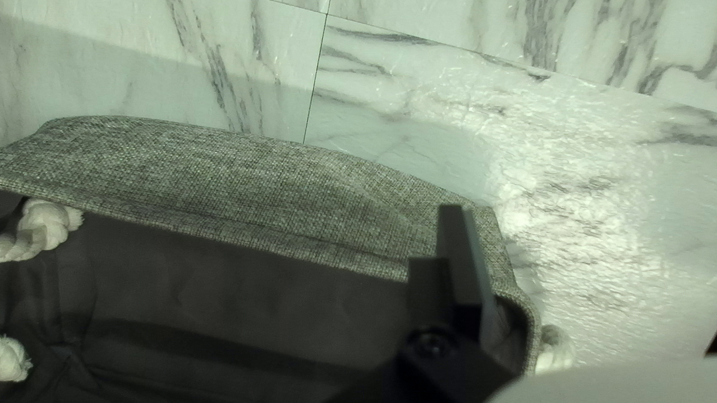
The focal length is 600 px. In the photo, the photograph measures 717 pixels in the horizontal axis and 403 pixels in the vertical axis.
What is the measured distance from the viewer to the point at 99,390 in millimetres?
428

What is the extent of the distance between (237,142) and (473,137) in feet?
0.462

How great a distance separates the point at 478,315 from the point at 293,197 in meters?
0.215

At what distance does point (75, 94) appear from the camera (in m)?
0.381

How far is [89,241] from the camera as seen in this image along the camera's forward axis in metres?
0.417

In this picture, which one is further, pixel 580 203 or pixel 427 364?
pixel 580 203

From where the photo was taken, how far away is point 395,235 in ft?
1.004

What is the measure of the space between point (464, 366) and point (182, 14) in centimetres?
31.7

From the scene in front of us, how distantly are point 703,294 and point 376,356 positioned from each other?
0.749ft

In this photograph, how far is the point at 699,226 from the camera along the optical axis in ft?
1.233

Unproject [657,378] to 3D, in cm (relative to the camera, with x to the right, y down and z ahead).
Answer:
(3.7, 2.2, 7.2)

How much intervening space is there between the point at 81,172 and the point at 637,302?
0.349 meters

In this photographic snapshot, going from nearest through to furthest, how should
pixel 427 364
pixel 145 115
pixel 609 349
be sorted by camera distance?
pixel 427 364, pixel 145 115, pixel 609 349

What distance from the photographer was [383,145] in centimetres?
37.5

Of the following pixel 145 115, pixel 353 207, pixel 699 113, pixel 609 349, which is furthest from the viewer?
pixel 609 349

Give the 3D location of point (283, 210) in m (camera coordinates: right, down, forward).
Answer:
(-0.037, 0.005, 0.301)

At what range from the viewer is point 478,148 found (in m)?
0.371

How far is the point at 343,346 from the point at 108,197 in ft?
0.684

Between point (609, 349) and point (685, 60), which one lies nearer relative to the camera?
point (685, 60)

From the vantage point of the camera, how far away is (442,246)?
0.122m

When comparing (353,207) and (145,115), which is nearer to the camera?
(353,207)

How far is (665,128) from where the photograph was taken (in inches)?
13.98

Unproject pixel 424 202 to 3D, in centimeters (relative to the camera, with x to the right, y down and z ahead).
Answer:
(3.9, 0.1, 35.3)
